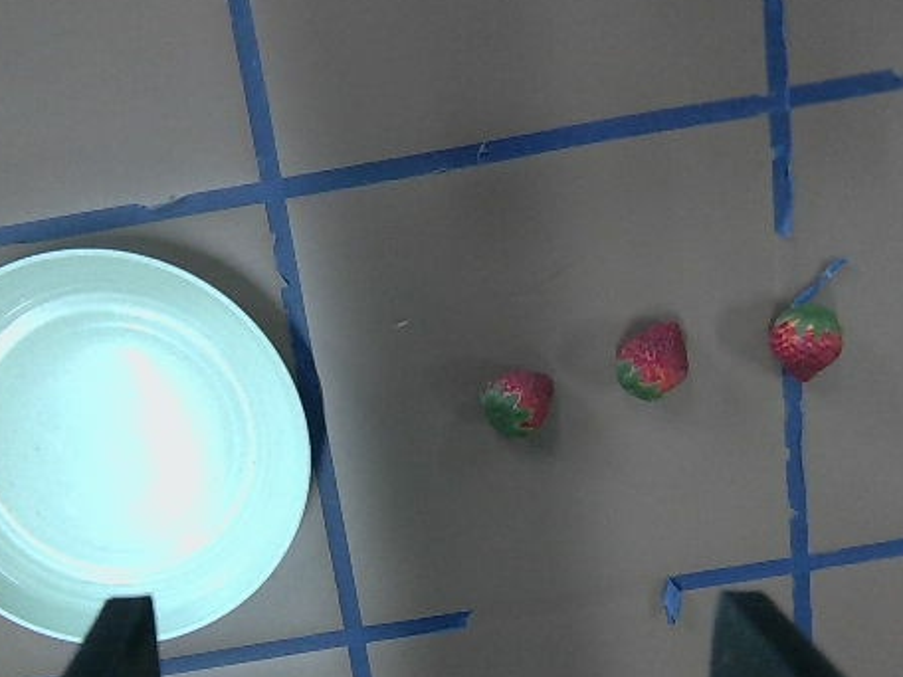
Query: Robot self-check: advance 20 centimetres in gripper direction; still short of the plate @ x=103, y=442?
Result: Yes
Query: Can you see if the plate @ x=103, y=442 is left of the fingertips?
Result: Yes
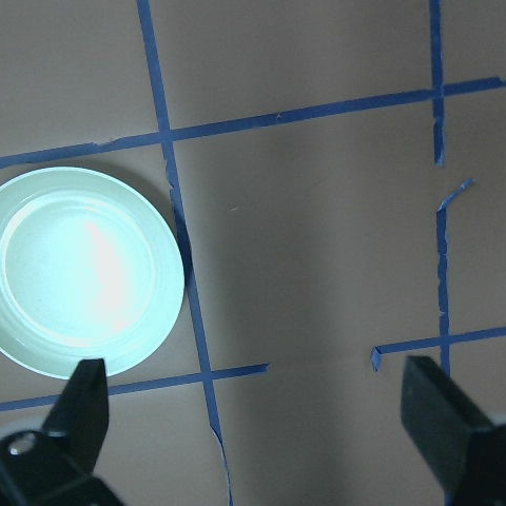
Query: Robot self-check: advance 20 centimetres in gripper direction; still short of the pale mint plate @ x=74, y=272?
Result: Yes
Query: Can you see if the pale mint plate @ x=74, y=272 is left of the fingertips?
Result: Yes
